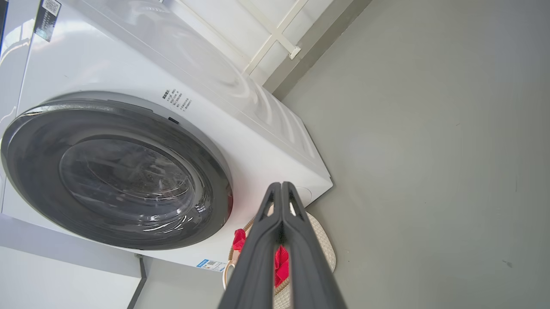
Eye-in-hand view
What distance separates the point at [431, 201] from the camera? 15.7 inches.
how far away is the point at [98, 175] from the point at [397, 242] 26.8 inches.
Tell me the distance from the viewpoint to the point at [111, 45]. 13.2 inches.
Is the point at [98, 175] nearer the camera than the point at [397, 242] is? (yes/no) No.
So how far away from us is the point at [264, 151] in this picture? 19.4 inches.
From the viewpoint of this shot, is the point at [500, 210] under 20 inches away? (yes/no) Yes.
